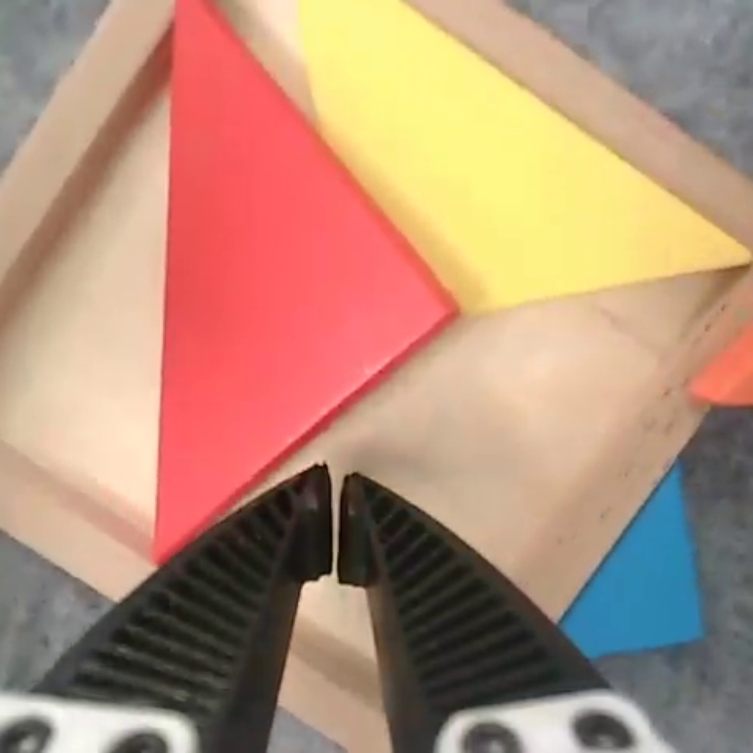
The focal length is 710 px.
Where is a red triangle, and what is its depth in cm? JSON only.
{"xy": [265, 300], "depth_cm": 12.3}
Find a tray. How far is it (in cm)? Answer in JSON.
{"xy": [18, 220], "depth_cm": 12.4}
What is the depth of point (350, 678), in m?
0.128
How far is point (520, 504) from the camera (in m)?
0.128
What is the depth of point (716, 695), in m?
0.135
